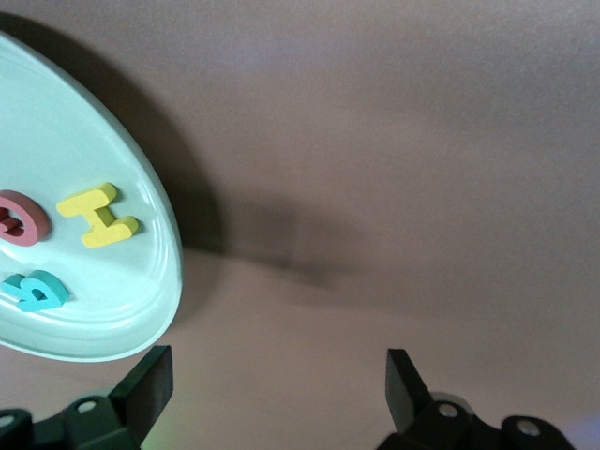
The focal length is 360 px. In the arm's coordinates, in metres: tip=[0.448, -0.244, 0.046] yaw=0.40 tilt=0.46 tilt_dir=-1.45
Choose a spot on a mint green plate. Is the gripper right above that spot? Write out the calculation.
Mint green plate: at (142, 309)
Spot straight below the gripper: (296, 289)
Error right in the picture ≈ -0.093 m
Error up in the picture ≈ -0.015 m
Picture right, in the arm's axes = (cos(yaw), sin(yaw)) = (cos(0.40), sin(0.40)) = (0.921, 0.389)
Picture up, in the arm's axes = (-sin(yaw), cos(yaw)) = (-0.389, 0.921)
Move = error right × picture right + error up × picture up = -0.093 × (0.921, 0.389) + (-0.015) × (-0.389, 0.921) = (-0.080, -0.050) m
Goal = tip + move = (0.448, -0.244) + (-0.080, -0.050) = (0.368, -0.294) m
Length of the move = √((-0.080)² + (-0.050)²) = 0.094 m
Lined up (within 0.02 m)? 0.094 ≥ 0.02, so no
